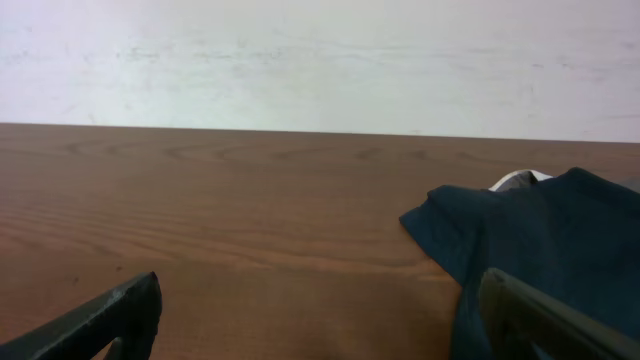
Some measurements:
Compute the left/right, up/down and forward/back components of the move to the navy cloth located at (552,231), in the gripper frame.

Right: 9.1 inches, then down: 4.3 inches, then forward: 7.8 inches.

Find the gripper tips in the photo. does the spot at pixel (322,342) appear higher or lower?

Lower.

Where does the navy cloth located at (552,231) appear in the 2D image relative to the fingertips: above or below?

Above.

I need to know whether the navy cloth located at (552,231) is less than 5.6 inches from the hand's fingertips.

No.

